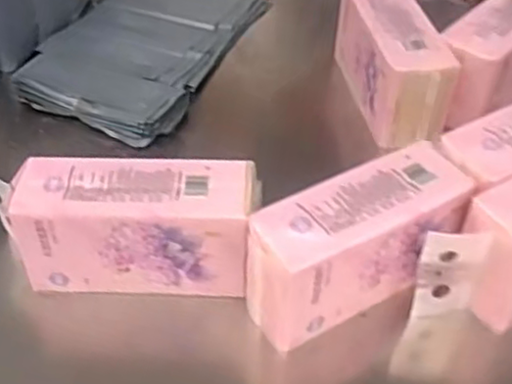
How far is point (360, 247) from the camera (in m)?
0.667
